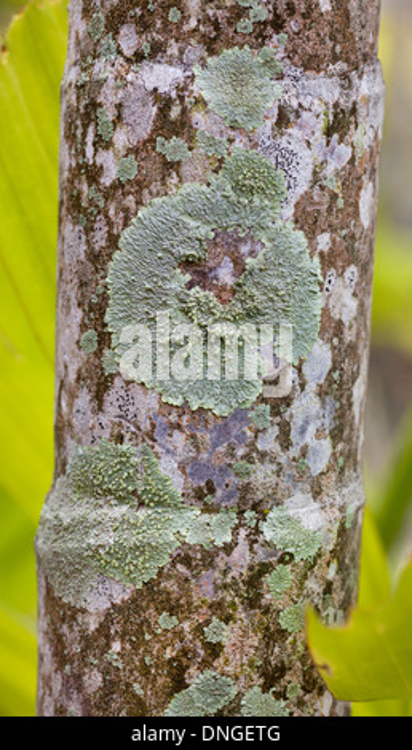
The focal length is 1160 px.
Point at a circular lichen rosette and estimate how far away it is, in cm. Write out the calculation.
Position in the image: (197, 305)
Edges: (168, 401), (261, 155)
Size in the image = √((261 − 168)² + (401 − 155)²) = 263 px
Real size ≈ 8.5 cm
Depth = focal length × real size / size in the image = 1160 × 8.5 / 263 = 37.5 cm
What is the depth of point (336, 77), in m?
0.381
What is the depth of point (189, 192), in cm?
37.3
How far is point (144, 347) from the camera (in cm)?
37.7
